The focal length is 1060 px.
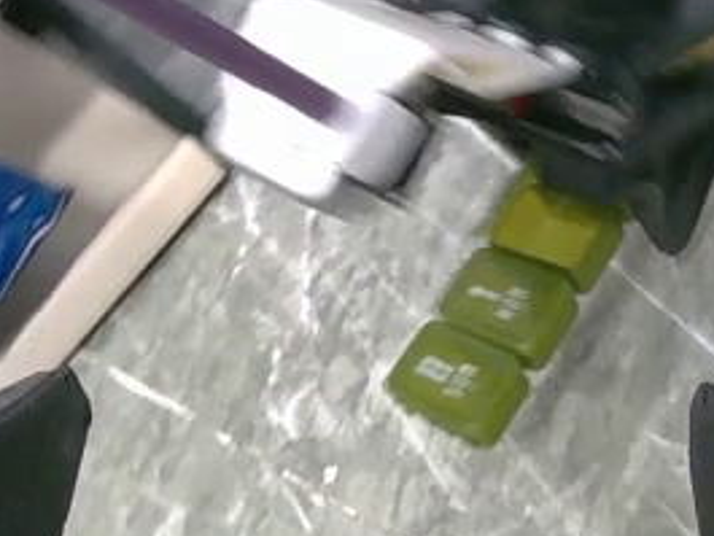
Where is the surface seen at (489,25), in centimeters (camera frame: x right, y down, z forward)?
(3.5, -6.4, 27.7)

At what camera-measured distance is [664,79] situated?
0.905ft

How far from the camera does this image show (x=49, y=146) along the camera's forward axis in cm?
56.2

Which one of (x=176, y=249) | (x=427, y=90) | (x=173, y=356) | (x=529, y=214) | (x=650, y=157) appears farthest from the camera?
(x=176, y=249)

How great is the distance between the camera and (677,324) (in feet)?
1.27

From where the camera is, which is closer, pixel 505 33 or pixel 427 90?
pixel 427 90

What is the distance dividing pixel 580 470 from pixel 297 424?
0.12m

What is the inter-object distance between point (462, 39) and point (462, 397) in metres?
0.12

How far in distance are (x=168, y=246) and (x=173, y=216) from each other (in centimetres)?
1.8

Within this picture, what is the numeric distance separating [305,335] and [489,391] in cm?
15.3

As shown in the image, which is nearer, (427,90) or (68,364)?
(427,90)

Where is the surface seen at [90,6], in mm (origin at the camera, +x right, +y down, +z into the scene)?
(-164, -161, 661)

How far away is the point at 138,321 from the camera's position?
0.51 meters

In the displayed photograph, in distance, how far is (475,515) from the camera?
38.3 centimetres

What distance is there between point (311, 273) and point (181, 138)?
0.326 ft

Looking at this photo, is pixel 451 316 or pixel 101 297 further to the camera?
pixel 101 297

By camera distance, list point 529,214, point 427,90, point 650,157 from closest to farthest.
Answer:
point 427,90 → point 650,157 → point 529,214

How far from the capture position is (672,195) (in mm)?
325

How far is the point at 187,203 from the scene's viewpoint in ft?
1.69

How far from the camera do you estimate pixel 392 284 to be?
0.45 metres

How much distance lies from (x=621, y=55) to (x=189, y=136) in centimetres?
29.3

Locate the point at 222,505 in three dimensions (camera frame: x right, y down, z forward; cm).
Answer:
(-5.4, 9.6, 43.2)

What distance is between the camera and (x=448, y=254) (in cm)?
44.8
